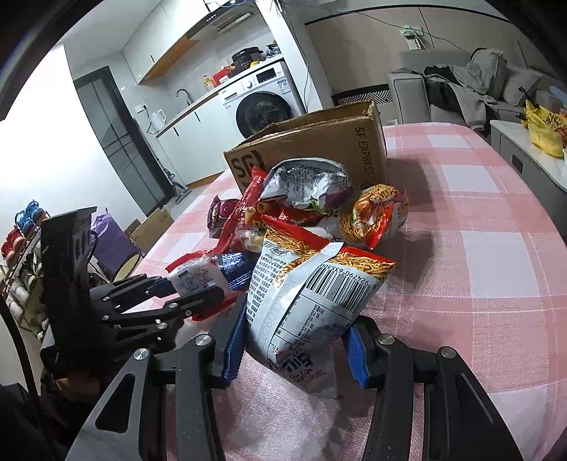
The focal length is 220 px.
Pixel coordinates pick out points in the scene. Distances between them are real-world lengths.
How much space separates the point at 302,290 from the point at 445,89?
1.606 m

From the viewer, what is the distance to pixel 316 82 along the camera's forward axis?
4.943 feet

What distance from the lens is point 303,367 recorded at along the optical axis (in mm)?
96

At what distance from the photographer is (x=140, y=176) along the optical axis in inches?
93.34

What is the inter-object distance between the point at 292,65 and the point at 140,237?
1883 mm

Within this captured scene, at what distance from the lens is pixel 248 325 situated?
0.324 ft

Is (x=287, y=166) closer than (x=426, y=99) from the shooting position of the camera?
Yes

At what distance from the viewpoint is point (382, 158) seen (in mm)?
217

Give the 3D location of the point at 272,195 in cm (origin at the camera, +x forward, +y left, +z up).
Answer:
(19.9, 1.9, 4.6)

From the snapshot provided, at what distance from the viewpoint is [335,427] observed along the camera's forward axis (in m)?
0.114

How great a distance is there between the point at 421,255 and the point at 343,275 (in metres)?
0.150

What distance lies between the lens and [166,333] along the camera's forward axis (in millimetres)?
131

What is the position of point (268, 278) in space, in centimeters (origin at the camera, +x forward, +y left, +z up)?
(10.0, 1.1, -1.5)

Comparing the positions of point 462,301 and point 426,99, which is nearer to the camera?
point 462,301

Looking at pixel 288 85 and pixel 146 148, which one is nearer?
pixel 288 85

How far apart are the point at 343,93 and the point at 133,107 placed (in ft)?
9.161

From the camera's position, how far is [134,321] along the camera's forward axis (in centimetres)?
13.0

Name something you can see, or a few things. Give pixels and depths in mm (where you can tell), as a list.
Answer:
- small white packet [193, 275]
- box [319, 149]: 235 mm
